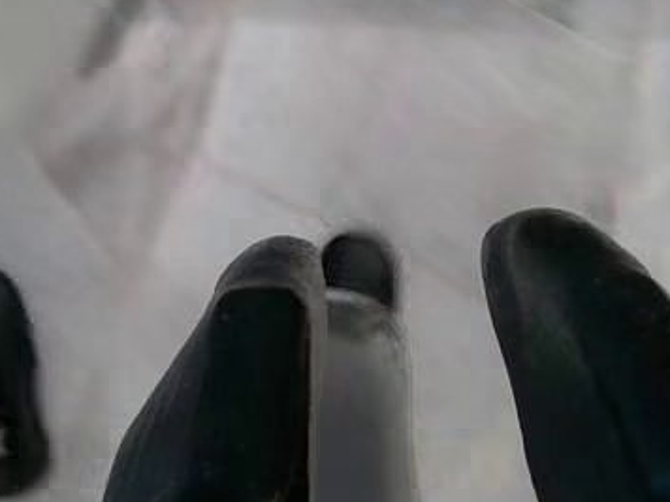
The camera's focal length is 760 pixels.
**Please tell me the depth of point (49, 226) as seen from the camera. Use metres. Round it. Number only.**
0.63

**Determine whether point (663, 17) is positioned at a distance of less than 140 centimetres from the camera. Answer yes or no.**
yes

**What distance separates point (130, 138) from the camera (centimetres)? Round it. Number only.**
63

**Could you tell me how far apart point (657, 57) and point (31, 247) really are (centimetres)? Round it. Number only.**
55

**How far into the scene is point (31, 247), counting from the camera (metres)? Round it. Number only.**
0.63

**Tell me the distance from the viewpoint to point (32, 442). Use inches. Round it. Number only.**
24

